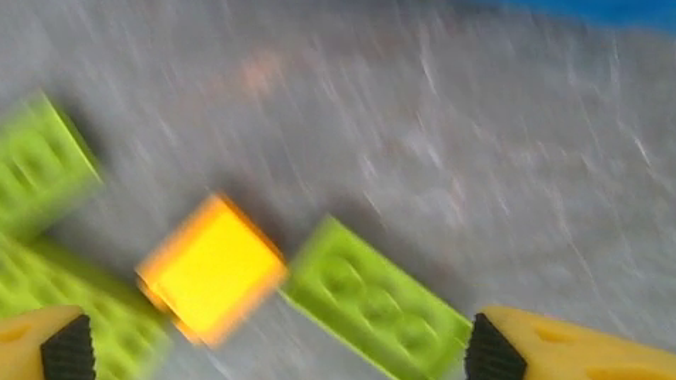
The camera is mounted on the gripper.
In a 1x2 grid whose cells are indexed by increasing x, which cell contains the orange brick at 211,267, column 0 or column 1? column 0
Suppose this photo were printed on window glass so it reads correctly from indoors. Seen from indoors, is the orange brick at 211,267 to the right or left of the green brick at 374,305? left
